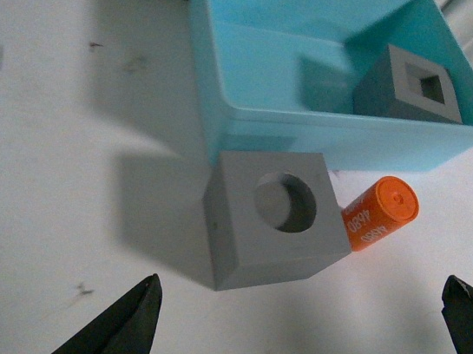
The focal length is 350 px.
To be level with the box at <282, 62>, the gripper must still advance 400 millimetres.
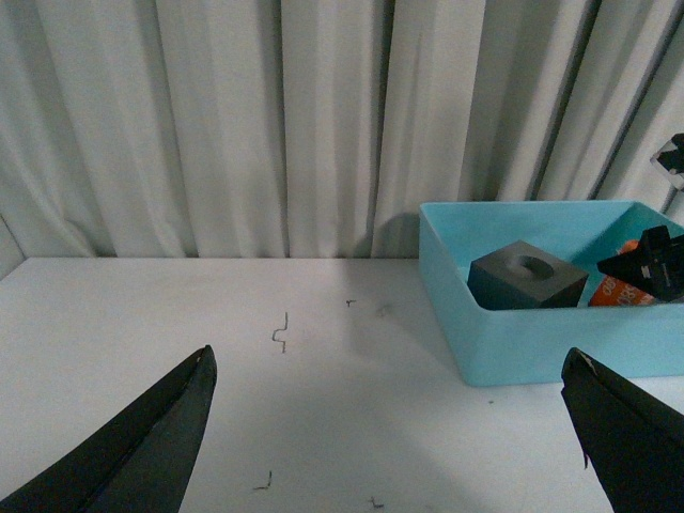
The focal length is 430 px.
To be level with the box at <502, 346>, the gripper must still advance 221 millimetres.
